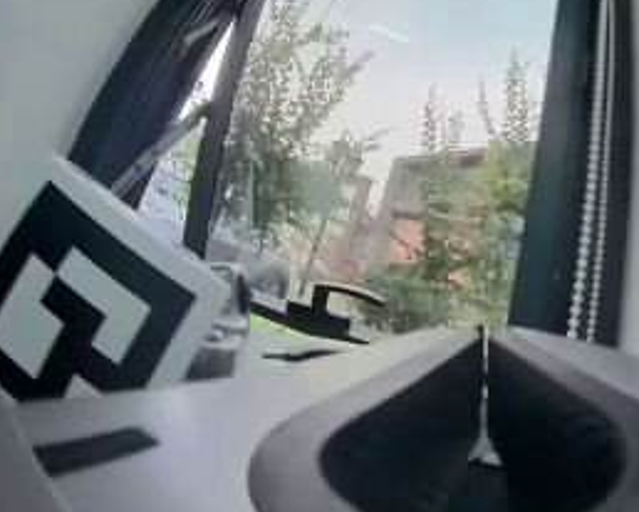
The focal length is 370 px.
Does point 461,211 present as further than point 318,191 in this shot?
No

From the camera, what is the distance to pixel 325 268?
640mm

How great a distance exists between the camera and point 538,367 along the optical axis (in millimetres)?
79

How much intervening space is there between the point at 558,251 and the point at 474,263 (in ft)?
0.792

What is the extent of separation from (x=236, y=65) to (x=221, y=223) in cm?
31.5

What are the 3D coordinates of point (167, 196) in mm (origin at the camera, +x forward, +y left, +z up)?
(795, 307, 105)

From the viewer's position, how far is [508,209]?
0.466 metres

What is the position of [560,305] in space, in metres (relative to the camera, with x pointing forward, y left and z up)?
(0.252, -0.177, -0.048)

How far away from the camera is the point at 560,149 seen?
0.265 meters

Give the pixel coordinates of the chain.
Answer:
[593,189]

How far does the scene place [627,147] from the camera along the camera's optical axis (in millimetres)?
205

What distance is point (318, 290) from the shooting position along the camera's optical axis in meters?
0.651

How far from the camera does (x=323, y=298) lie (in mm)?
650

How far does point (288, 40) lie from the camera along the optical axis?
0.681 m

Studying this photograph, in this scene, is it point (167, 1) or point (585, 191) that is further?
point (167, 1)

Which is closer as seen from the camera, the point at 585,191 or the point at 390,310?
the point at 585,191

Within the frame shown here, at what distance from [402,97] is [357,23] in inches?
7.20

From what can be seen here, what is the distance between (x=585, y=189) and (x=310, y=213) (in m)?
0.465
